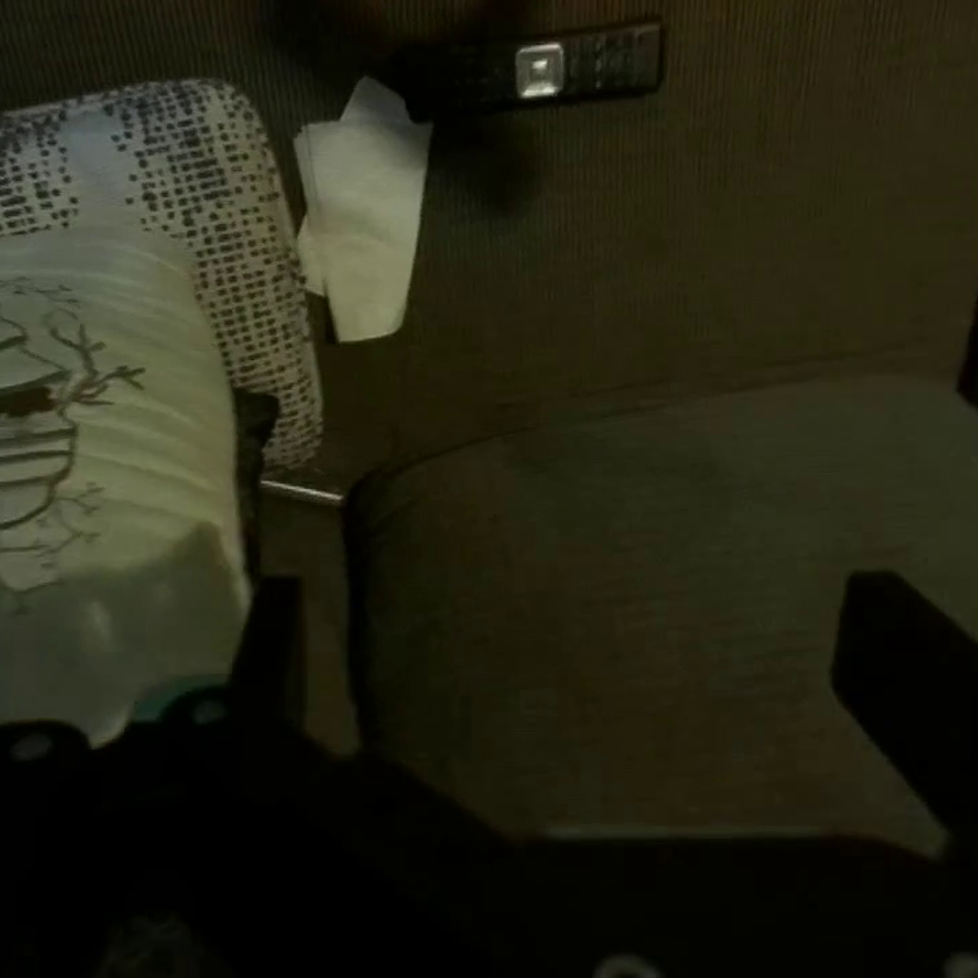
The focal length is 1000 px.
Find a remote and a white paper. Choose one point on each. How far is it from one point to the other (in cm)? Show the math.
Remote: at (622, 59), depth ≈ 74.4 cm
White paper: at (371, 218), depth ≈ 77.3 cm
Gap across the image ≈ 21.8 cm
Depth gap = 77.3 - 74.4 = 2.9 cm
Straight-line distance = √(gap across the image² + depth gap²) = √(21.8² + 2.9²) = 22.0 cm
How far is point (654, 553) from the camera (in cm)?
77.5
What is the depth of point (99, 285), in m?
0.490
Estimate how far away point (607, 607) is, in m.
0.742
